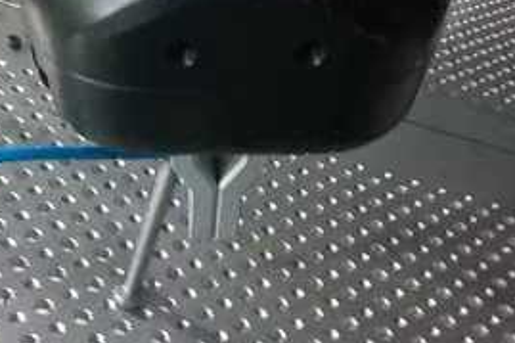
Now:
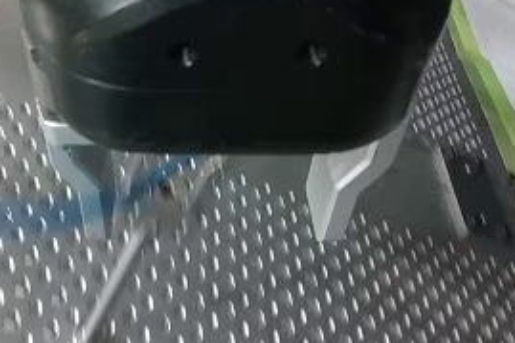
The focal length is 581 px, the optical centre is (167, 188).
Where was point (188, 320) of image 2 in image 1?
[237, 282]
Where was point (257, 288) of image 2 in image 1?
[314, 255]
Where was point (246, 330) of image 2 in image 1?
[299, 294]
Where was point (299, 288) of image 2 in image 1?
[362, 256]
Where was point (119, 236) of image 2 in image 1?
[167, 202]
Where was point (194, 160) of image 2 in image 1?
hidden
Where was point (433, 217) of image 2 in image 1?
out of view
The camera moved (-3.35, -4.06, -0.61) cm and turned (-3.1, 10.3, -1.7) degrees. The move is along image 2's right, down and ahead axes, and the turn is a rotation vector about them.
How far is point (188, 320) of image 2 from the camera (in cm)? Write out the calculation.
In image 1: (237, 282)
Lens distortion: small
With the camera's turn undone = (237, 282) rotated by (3.1, -10.3, 1.7) degrees = (130, 250)
Disparity in y = 250 − 320 = -70 px
Pixels from centre = 250 − 188 = 62 px
Depth = (focal length × move down − pixels from centre × move ahead) ÷ disparity = (581 × (-4.06) − 62 × (-0.61)) ÷ (-70) = (-2358.86 − (-37.82)) ÷ (-70) = -2321.04 ÷ (-70) = 33.2 cm
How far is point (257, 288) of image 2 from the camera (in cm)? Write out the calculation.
In image 1: (314, 255)
Lens distortion: small
With the camera's turn undone = (314, 255) rotated by (3.1, -10.3, 1.7) degrees = (205, 224)
Disparity in y = 224 − 288 = -64 px
Pixels from centre = 224 − 188 = 36 px
Depth = (focal length × move down − pixels from centre × move ahead) ÷ disparity = (581 × (-4.06) − 36 × (-0.61)) ÷ (-64) = (-2358.86 − (-21.96)) ÷ (-64) = -2336.9 ÷ (-64) = 36.5 cm
